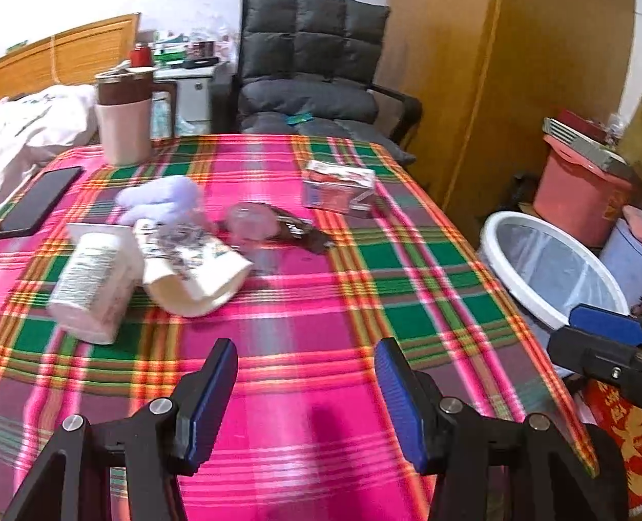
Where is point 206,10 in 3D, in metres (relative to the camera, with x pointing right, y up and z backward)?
(-0.431, 0.974, -0.875)

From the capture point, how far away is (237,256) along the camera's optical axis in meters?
0.215

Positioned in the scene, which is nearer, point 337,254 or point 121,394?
point 121,394

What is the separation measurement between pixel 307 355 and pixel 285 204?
0.587 ft

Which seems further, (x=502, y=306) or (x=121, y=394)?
(x=502, y=306)

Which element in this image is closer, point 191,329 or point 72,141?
point 191,329

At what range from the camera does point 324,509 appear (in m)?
0.114

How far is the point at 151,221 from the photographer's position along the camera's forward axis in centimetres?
20.8

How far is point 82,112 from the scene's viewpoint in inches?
26.87

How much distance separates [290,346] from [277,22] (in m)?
0.844

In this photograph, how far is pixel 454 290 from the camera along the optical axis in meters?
0.249

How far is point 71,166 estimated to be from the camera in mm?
343

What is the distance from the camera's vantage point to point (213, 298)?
7.88 inches

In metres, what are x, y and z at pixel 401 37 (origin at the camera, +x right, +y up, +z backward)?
(0.280, 0.747, -0.840)

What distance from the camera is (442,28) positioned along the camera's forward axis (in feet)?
1.996

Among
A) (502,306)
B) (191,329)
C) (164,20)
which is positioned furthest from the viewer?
(164,20)

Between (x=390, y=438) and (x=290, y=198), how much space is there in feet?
0.836

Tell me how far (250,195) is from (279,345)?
7.54 inches

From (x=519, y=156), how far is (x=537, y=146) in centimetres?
6.1

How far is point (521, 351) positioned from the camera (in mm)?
203

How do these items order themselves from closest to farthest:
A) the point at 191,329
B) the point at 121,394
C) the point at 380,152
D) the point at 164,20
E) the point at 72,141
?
the point at 121,394 → the point at 191,329 → the point at 380,152 → the point at 72,141 → the point at 164,20

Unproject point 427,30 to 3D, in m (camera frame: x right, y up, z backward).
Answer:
(0.310, 0.654, -0.684)

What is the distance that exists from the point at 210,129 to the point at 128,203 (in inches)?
26.93
